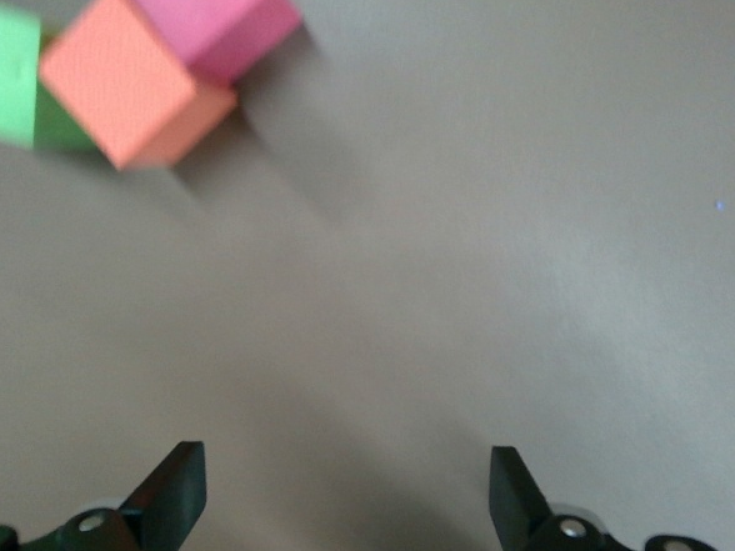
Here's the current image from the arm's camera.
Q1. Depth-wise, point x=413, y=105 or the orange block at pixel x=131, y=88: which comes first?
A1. the orange block at pixel x=131, y=88

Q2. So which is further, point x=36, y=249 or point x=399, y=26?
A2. point x=36, y=249

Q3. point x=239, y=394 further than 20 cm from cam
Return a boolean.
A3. true

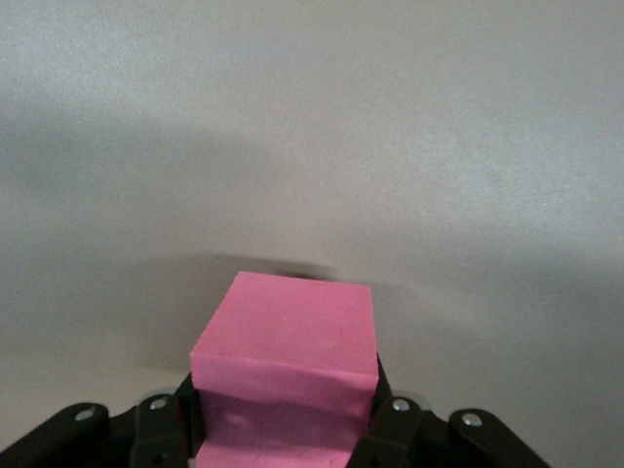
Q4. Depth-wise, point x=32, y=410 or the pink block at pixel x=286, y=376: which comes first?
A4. the pink block at pixel x=286, y=376

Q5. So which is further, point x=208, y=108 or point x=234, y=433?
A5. point x=208, y=108

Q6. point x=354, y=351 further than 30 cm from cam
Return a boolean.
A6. false

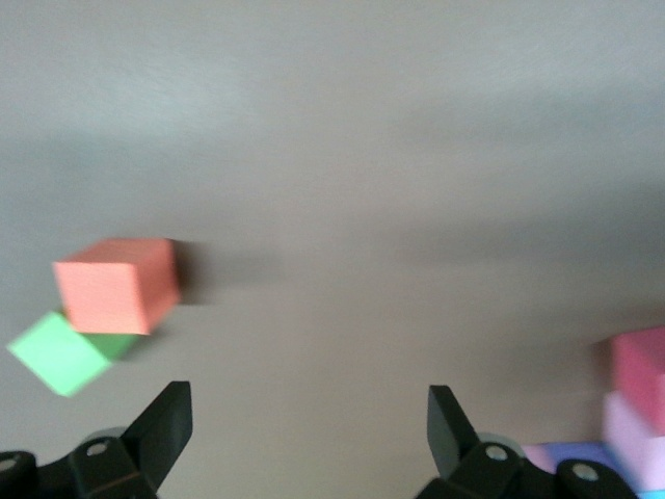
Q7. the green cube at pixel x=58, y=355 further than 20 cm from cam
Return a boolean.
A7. true

